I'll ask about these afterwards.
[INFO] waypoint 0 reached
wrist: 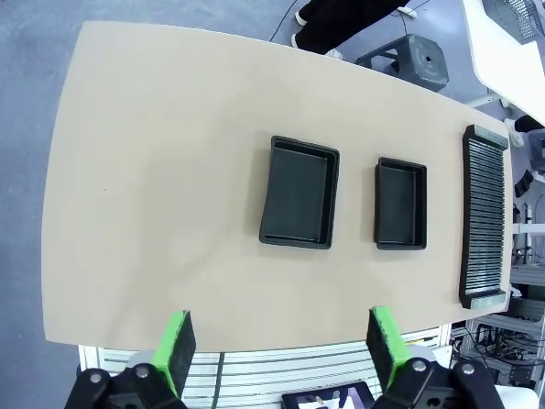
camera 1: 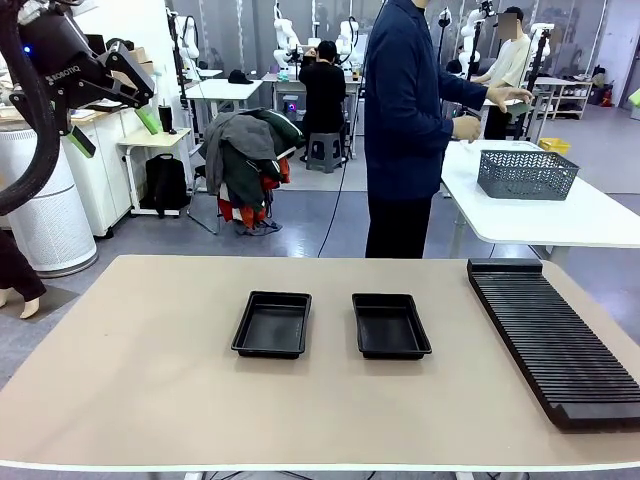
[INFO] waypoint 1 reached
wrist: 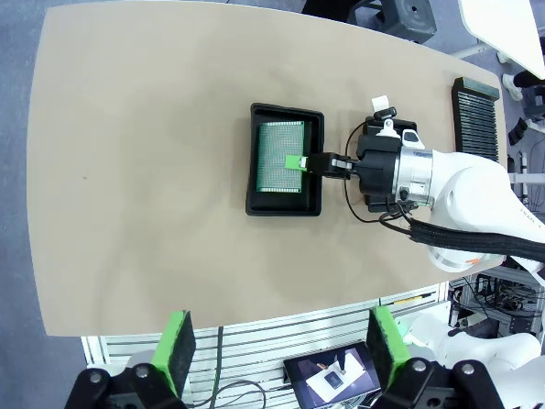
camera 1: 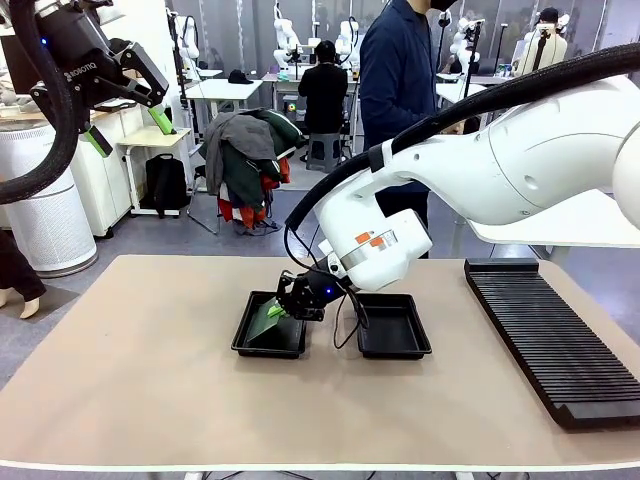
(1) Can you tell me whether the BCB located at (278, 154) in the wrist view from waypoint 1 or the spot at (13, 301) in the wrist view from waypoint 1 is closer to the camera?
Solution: Going with the BCB located at (278, 154) in the wrist view from waypoint 1.
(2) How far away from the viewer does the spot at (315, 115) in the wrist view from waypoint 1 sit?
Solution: About 57.9 cm.
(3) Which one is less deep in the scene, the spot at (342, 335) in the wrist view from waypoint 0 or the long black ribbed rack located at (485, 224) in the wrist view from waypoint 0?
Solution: The spot at (342, 335) in the wrist view from waypoint 0 is closer to the camera.
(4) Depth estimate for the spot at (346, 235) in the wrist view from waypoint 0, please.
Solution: Around 64.3 cm.
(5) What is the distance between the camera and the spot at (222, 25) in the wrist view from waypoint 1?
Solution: Around 53.9 cm.
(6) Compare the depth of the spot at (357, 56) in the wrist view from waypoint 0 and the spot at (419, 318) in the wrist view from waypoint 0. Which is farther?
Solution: Looks like the spot at (357, 56) in the wrist view from waypoint 0.
